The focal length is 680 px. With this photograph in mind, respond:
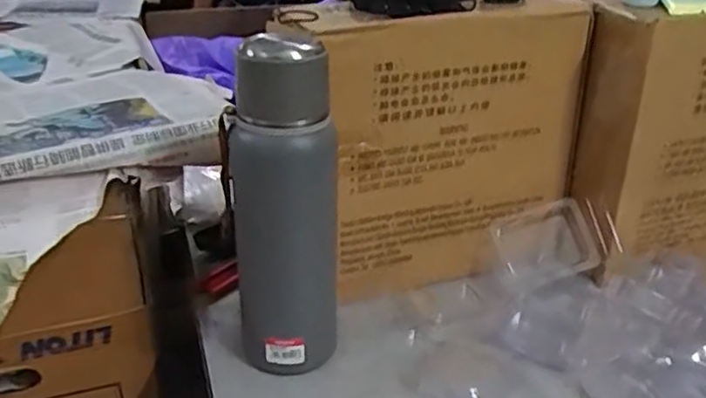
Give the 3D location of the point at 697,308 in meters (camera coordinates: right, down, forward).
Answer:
(0.292, 0.093, 0.574)

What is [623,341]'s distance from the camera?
23.05 inches

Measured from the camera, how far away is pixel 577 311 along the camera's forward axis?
0.64 metres

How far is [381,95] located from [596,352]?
0.959 feet

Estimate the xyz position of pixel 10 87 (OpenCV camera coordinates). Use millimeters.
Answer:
(-433, -140, 853)

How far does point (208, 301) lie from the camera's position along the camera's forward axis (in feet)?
2.27

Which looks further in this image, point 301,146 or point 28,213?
point 28,213

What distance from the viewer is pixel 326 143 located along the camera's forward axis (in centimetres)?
49.3

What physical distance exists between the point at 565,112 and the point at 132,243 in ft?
1.46

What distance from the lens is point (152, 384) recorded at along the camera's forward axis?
0.72m

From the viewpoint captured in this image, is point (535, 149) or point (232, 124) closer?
point (232, 124)

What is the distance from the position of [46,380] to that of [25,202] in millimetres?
217

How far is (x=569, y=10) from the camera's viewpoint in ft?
2.14

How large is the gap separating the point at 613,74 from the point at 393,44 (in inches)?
8.52

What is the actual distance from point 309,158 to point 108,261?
273 mm

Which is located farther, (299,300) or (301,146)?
(299,300)

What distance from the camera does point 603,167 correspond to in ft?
2.20

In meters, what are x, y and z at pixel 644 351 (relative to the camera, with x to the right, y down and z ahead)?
(0.246, 0.128, 0.569)

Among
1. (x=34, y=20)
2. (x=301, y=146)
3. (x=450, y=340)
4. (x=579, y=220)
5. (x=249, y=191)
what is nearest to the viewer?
(x=301, y=146)

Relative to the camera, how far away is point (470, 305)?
664 millimetres

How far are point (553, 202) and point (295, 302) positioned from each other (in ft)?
0.96

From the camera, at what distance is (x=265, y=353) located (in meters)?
0.57

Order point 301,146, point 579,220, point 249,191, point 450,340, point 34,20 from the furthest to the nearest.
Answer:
point 34,20, point 579,220, point 450,340, point 249,191, point 301,146
